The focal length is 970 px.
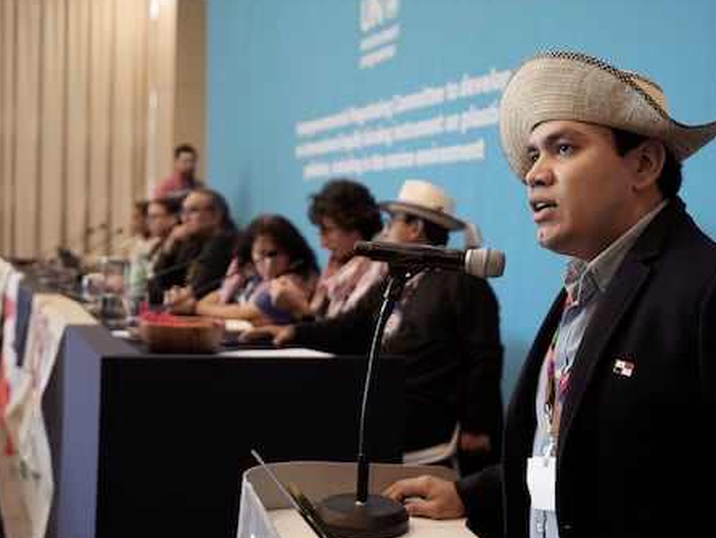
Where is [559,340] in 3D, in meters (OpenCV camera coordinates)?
(0.27, 0.10, 1.27)

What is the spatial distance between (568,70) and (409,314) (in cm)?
171

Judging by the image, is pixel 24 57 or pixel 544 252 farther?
pixel 24 57

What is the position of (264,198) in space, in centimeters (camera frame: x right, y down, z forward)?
(-57, -42, 591)

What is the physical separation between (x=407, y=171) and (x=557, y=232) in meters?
2.65

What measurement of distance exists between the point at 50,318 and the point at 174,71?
16.1 ft

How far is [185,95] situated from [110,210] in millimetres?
1580

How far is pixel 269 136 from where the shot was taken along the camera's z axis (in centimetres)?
580

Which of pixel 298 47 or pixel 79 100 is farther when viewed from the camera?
pixel 79 100

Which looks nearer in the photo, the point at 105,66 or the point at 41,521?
the point at 41,521

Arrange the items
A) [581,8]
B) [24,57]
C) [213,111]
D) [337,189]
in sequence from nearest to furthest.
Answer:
[581,8] < [337,189] < [213,111] < [24,57]

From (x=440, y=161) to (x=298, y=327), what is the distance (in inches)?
43.4

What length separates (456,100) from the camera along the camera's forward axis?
134 inches

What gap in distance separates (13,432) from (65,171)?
16.7ft

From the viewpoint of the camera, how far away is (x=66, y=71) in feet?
27.9

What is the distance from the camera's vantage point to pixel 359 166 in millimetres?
4342

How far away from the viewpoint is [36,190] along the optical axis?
27.7ft

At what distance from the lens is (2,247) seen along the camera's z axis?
27.3 ft

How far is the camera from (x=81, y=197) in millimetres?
8578

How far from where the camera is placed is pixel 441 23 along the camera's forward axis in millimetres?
3542

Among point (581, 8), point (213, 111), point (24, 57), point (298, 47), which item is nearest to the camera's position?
point (581, 8)

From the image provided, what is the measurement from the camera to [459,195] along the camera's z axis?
3.34m

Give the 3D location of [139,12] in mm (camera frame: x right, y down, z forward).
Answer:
(-1944, -2282, 8732)
